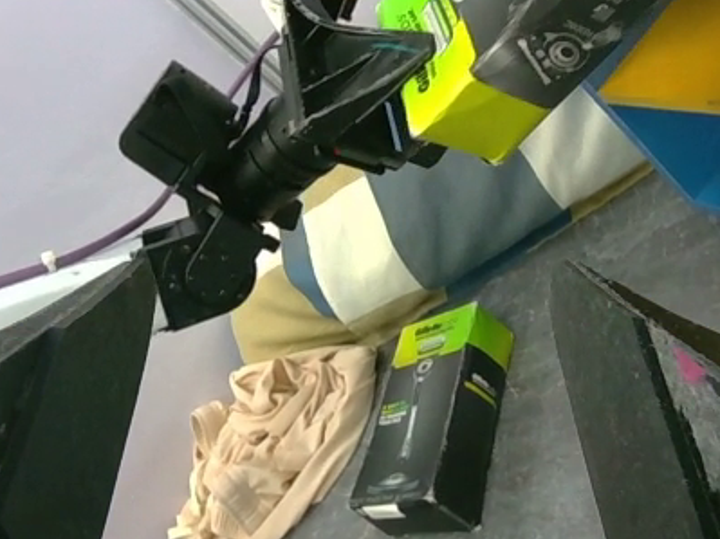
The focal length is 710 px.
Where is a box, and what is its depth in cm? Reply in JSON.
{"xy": [421, 484], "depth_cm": 52.8}
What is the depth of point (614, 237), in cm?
63.2
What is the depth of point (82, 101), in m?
0.92
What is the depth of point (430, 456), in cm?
54.2
